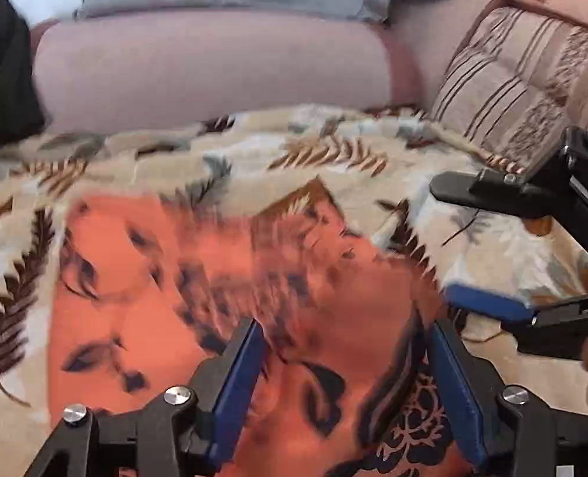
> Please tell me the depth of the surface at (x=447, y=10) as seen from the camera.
Estimated at 64.0 centimetres.
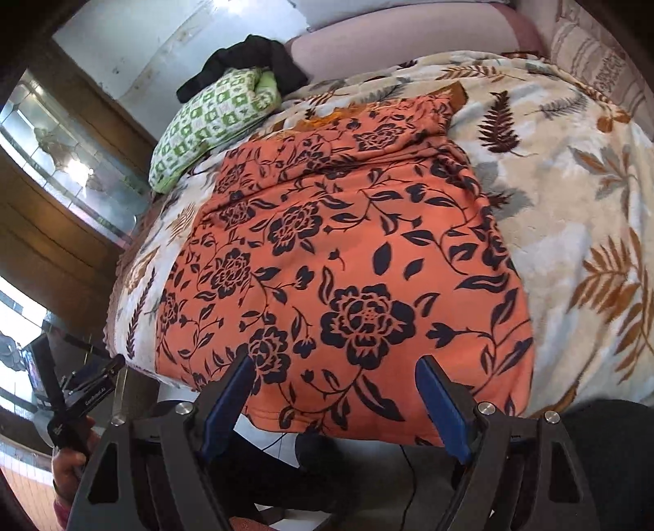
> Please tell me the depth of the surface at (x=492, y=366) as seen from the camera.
Estimated at 14.3 centimetres.
